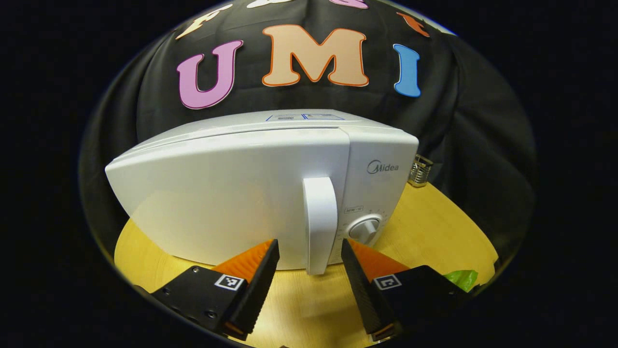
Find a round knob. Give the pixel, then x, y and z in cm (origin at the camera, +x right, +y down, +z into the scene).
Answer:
(364, 227), at (5.6, 5.8, 14.2)

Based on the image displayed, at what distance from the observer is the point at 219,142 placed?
3.55 inches

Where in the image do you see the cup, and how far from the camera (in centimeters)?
(420,170), 39.2 centimeters

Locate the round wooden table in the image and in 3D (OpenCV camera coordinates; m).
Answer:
(434,227), at (0.321, 0.145, 0.276)

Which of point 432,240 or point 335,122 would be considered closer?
point 335,122

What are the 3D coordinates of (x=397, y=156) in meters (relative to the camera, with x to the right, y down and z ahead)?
(0.071, -0.019, 0.109)

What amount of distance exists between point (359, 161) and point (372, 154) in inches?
0.46

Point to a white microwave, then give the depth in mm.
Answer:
[231,194], 110 mm

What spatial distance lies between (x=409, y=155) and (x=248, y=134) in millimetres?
128

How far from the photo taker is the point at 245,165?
0.097 metres

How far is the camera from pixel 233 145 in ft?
0.294

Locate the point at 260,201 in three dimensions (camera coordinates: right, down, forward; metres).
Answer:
(-0.038, 0.022, 0.117)

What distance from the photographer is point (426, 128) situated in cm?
47.2

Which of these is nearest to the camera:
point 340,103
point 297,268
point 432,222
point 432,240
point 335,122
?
point 335,122

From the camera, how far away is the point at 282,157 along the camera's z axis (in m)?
0.097

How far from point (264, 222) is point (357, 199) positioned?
0.282 feet

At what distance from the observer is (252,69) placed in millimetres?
335

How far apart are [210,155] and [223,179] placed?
0.023m

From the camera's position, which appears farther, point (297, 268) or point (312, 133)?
point (297, 268)

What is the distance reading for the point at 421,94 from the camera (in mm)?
395

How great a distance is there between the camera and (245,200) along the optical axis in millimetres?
115
